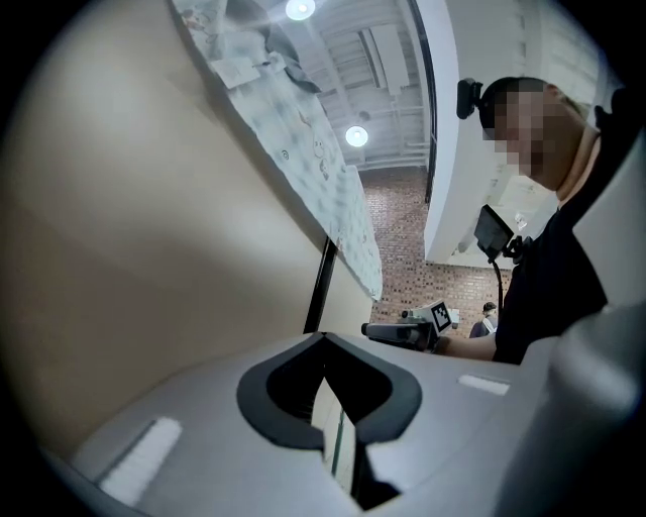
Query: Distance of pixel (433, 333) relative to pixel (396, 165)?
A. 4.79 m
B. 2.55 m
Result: A.
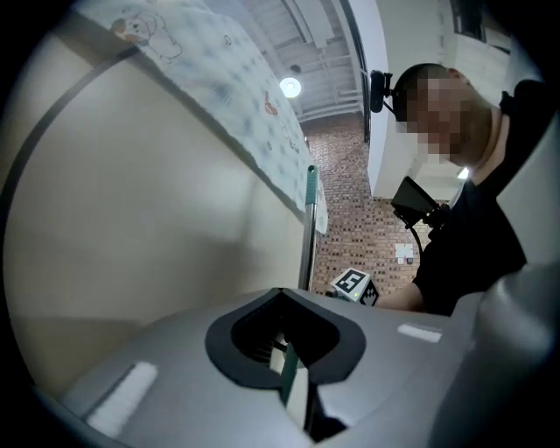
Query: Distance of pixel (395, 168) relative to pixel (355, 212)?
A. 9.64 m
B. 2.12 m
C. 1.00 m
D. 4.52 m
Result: C.
